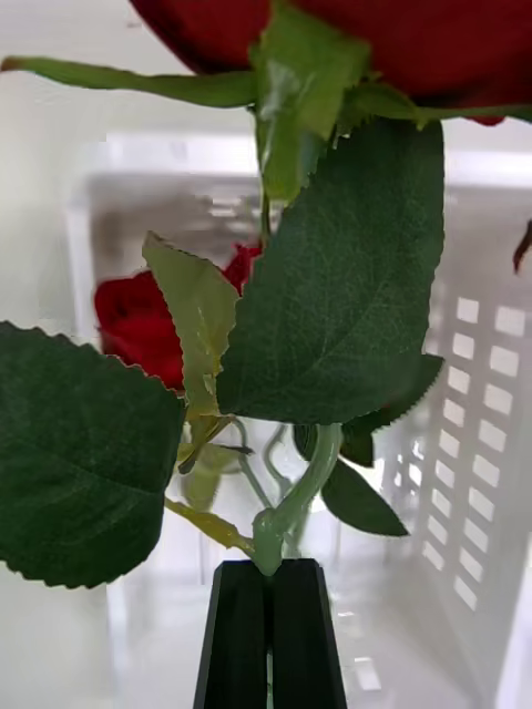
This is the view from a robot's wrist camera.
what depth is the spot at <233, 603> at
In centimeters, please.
8.8 cm.
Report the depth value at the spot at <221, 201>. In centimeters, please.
27.7 cm.
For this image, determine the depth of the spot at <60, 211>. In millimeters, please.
273 mm.
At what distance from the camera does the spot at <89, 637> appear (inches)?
14.1 in.
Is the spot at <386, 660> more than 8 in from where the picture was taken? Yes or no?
Yes.
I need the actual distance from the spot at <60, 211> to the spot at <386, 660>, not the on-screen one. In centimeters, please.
39.8 cm.
